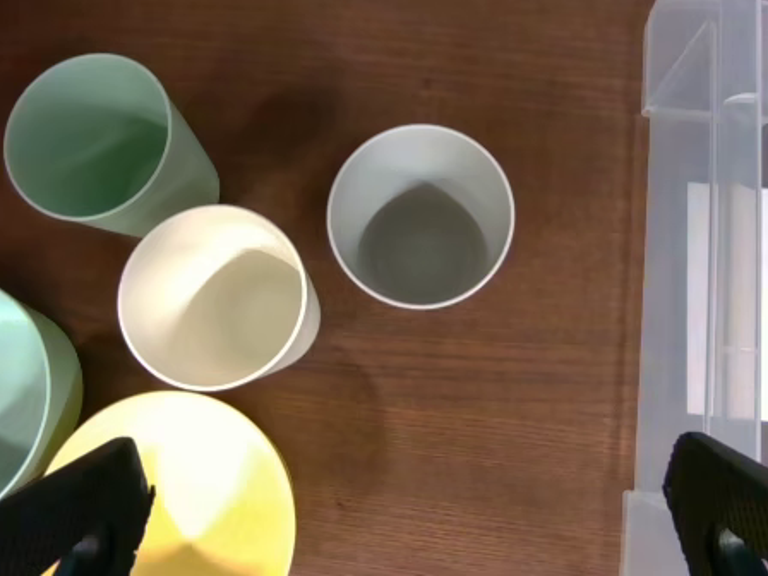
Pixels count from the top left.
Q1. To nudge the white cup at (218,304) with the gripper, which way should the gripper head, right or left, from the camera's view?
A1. Left.

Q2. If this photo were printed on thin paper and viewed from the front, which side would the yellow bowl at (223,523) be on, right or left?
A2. Left.

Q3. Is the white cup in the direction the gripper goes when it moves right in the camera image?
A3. No.

